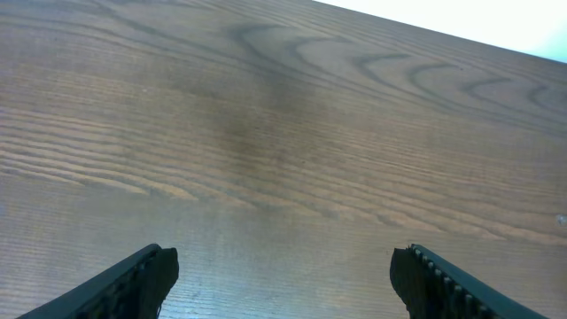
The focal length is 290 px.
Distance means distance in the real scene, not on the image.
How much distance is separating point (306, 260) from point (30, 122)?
378 mm

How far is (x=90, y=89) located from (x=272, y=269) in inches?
12.93

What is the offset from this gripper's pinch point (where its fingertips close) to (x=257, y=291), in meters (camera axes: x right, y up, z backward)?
(-0.034, -0.124, -0.250)

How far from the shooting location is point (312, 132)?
1.353ft

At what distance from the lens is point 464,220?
42.2 centimetres

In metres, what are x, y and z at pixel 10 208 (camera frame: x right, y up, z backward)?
(-0.309, -0.055, -0.319)

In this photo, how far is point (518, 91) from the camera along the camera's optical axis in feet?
1.674

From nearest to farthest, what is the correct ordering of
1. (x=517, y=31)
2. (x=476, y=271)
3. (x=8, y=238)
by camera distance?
(x=8, y=238)
(x=476, y=271)
(x=517, y=31)

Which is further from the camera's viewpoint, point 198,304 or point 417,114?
point 417,114

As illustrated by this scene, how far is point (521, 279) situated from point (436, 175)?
7.50 inches

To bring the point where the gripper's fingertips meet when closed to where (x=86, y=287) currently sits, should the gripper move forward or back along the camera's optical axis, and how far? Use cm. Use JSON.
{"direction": "back", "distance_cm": 3.0}

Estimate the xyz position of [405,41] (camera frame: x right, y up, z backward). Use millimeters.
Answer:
(204, 203, -490)

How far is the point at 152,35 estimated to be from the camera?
0.406m

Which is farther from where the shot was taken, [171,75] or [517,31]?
[517,31]

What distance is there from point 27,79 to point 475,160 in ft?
2.103

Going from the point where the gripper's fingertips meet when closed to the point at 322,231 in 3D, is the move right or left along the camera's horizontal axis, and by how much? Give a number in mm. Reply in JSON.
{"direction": "right", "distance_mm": 48}

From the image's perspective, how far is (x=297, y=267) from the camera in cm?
36.1

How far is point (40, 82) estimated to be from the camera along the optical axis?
36.0 centimetres

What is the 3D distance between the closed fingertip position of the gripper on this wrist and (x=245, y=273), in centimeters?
27.7

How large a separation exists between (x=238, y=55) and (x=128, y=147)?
0.650ft

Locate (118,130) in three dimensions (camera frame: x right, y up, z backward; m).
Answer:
(-0.213, 0.037, -0.363)

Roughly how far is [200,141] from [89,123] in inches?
5.44

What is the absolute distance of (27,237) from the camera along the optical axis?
1.034 ft

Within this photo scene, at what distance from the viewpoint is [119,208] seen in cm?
34.0

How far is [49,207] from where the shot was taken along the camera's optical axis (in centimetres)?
32.6

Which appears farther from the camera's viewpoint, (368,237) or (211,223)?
(368,237)

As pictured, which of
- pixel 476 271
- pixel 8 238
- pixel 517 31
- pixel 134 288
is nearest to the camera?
pixel 134 288
